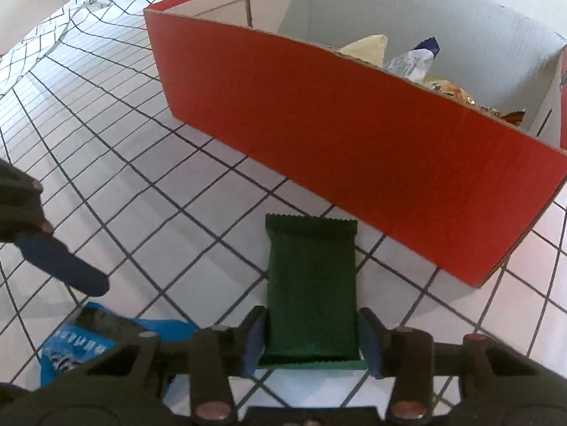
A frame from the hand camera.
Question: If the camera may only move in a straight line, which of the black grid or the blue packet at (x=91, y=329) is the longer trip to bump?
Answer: the black grid

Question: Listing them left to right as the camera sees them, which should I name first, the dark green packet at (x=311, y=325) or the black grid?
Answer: the black grid

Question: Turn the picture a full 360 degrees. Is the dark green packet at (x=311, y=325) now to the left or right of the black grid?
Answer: right

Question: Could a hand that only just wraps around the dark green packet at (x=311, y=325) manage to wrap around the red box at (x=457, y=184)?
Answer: no

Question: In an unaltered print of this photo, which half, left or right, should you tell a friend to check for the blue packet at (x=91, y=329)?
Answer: left

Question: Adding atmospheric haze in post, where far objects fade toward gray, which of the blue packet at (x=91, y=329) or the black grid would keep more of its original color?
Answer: the blue packet

